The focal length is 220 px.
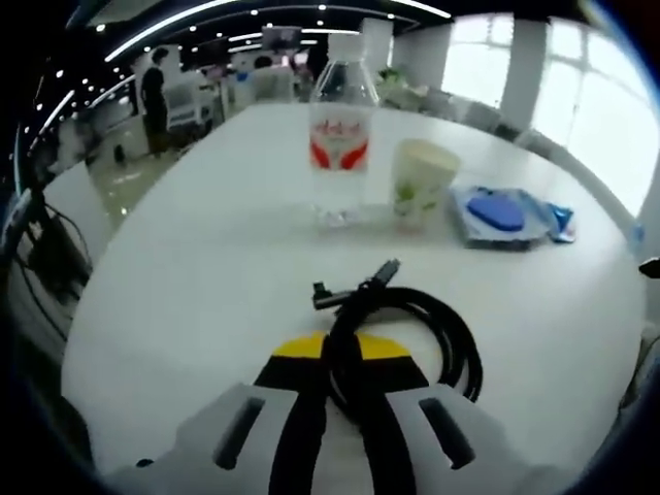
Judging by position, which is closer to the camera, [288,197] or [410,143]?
[410,143]

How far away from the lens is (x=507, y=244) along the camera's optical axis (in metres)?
0.220

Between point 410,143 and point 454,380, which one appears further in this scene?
point 410,143

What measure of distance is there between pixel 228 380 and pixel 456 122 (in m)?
2.671

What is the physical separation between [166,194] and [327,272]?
0.921ft

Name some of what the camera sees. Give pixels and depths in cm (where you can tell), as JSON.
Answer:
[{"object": "blue flat packet", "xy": [499, 213], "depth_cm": 24.3}, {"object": "coiled black cable", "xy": [407, 335]}, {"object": "white table", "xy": [206, 268], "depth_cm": 16.8}, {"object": "clear water bottle", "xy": [339, 140]}, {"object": "pale paper cup", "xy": [423, 180], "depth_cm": 17.7}]

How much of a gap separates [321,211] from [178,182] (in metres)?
0.261

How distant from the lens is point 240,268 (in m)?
0.172

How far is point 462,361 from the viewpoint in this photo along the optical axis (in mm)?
114

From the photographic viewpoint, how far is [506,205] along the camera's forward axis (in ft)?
0.865

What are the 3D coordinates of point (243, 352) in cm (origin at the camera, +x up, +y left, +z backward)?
(-7.3, 6.3, -12.3)

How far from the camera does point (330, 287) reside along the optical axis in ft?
0.550

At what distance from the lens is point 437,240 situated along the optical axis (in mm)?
215

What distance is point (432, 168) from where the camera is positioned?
167 millimetres

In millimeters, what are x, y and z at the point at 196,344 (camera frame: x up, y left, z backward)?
(-73, 101, -119)

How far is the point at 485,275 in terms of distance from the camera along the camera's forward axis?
18.3 centimetres

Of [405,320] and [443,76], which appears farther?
[443,76]

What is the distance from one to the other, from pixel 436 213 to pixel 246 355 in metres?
0.248
